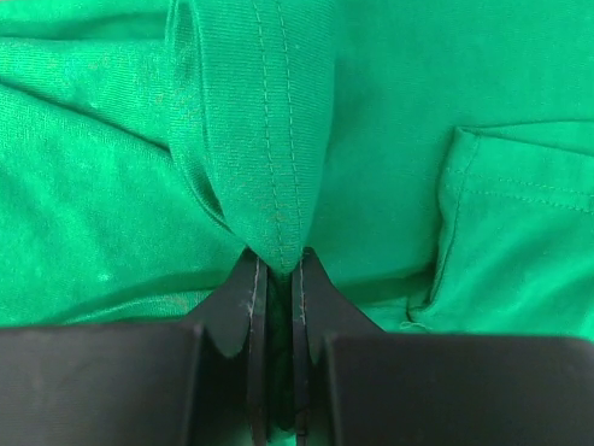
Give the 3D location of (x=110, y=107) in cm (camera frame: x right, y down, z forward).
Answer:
(-5.8, -3.6, 14.4)

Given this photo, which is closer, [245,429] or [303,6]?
[245,429]

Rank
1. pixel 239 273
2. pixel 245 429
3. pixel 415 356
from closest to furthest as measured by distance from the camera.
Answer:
1. pixel 415 356
2. pixel 245 429
3. pixel 239 273

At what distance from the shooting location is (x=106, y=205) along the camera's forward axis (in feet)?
0.48

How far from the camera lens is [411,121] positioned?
6.31 inches

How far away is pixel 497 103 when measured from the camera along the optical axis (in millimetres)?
163

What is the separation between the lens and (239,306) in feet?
0.31

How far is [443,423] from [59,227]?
0.14 metres

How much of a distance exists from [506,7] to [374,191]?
0.08 metres

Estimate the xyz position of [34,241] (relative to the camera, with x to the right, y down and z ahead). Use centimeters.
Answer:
(-8.4, 0.6, 14.9)

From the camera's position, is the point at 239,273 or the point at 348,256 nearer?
the point at 239,273

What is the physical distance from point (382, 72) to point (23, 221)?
0.12 m

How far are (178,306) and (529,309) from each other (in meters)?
0.13

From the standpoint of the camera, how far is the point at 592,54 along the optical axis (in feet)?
0.54

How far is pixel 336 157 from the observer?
158 millimetres

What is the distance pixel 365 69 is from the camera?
0.502ft

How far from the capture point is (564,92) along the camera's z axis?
16.6 cm

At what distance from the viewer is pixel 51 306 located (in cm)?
15.6

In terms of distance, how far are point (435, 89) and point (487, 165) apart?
33 mm

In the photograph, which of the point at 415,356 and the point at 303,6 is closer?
the point at 415,356

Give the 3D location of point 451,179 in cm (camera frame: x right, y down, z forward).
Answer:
(5.4, -1.6, 16.7)

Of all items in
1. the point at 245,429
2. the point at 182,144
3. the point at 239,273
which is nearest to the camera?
the point at 245,429

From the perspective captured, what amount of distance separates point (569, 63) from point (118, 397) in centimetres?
18.4
